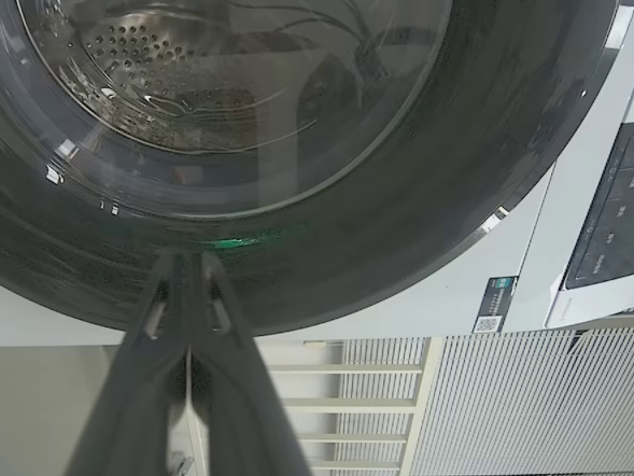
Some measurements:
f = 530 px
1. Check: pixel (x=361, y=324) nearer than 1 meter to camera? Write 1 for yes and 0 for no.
1
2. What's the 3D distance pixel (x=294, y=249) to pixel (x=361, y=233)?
roughly 0.054 meters
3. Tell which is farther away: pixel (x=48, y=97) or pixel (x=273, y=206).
pixel (x=273, y=206)
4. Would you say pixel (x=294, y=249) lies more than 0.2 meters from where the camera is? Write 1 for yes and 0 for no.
1
